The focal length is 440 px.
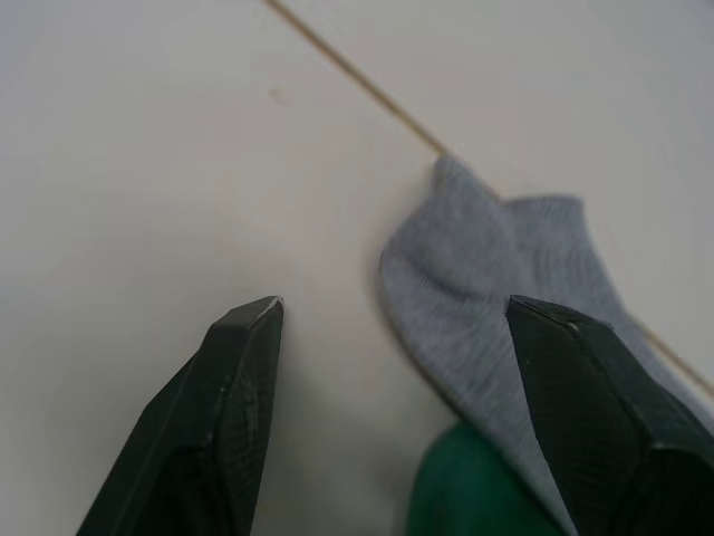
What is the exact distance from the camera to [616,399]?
60mm

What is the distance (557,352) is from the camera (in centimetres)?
7.5

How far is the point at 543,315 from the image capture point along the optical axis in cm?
8.1

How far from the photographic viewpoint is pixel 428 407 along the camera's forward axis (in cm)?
12.0

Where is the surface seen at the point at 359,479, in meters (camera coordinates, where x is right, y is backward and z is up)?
(0.000, -0.105, -0.052)

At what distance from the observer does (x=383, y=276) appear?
0.128 m

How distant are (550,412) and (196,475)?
5.9 cm

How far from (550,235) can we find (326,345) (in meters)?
0.095

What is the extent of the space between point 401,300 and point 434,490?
4.9 cm

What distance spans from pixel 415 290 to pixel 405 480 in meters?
0.050

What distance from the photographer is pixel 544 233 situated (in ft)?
0.522

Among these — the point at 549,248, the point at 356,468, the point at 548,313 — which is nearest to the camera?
the point at 548,313

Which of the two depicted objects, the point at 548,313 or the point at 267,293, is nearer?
the point at 548,313

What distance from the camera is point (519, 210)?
0.527 ft

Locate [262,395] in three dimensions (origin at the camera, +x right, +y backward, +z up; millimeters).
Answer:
(-17, -78, -24)

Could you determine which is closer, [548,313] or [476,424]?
[548,313]

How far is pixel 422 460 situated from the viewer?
0.369 ft

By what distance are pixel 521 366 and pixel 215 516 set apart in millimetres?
63

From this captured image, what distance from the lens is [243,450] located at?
66 millimetres

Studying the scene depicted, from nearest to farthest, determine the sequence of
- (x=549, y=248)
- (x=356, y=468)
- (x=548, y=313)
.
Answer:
1. (x=548, y=313)
2. (x=356, y=468)
3. (x=549, y=248)

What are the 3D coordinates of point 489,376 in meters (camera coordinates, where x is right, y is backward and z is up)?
(0.036, -0.121, -0.031)
